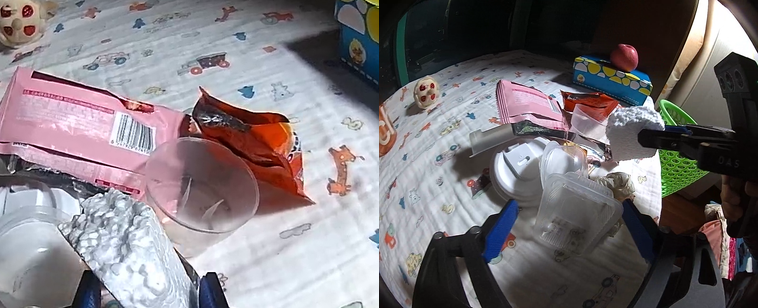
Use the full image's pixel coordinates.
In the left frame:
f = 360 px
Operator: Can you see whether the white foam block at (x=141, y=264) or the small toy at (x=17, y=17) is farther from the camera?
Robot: the small toy
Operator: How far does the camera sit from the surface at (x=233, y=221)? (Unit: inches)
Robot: 8.1 in
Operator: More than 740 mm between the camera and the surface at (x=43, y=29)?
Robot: no
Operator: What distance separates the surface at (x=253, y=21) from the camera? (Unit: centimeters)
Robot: 43.2 cm
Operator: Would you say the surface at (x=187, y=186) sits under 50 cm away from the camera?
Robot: yes
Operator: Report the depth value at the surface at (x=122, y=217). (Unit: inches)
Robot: 4.4 in
